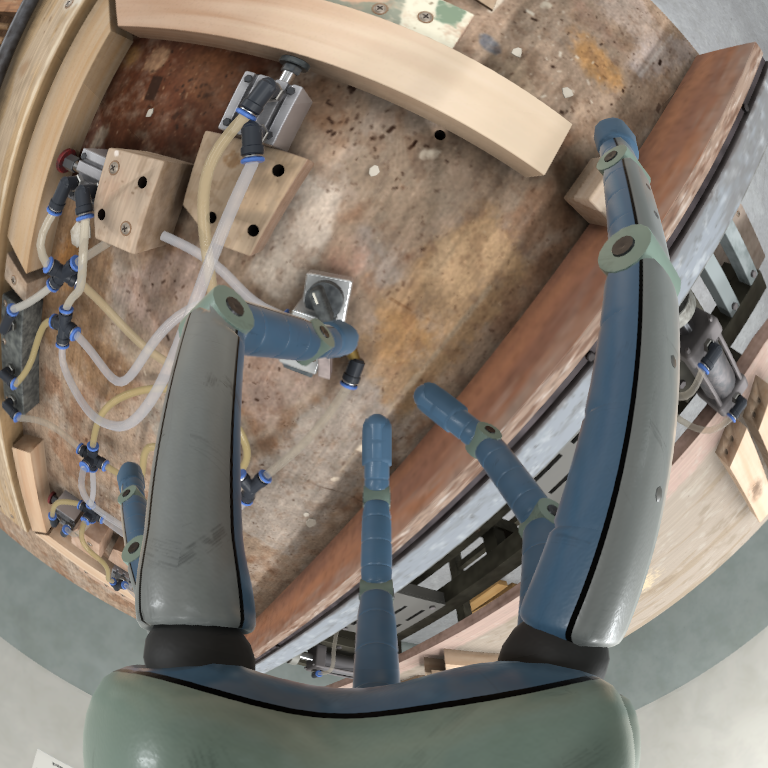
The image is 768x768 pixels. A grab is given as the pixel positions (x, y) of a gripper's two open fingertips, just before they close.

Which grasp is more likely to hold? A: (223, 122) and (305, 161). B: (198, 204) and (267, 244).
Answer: A

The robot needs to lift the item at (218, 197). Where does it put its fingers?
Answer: [[235, 99], [310, 145]]

